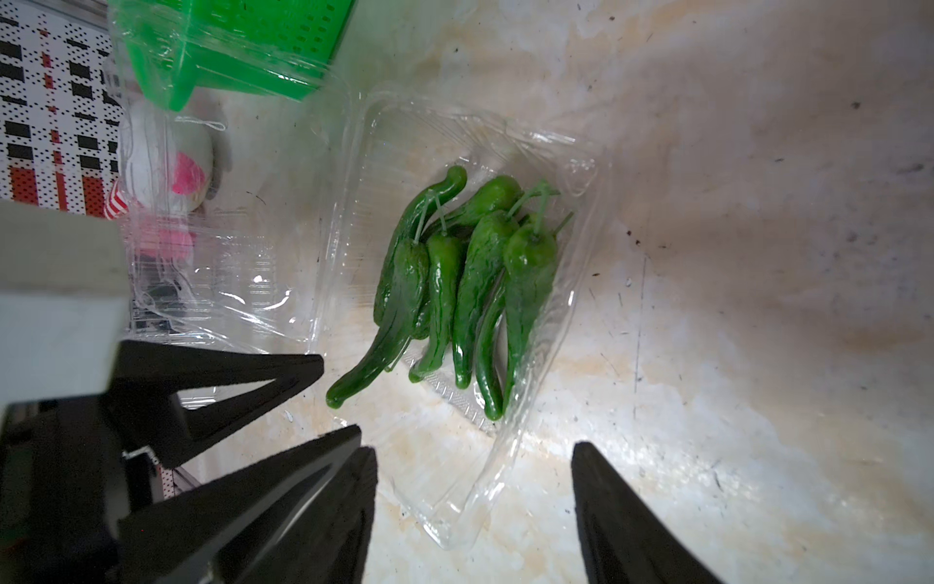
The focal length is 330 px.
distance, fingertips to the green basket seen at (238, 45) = 26.4 centimeters
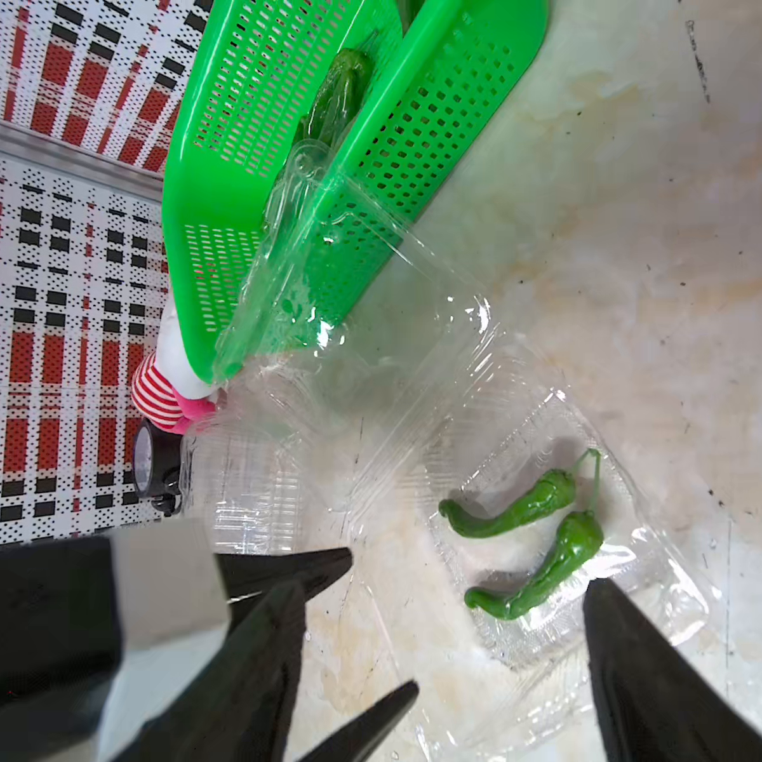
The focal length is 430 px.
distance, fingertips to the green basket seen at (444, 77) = 23.9 centimeters
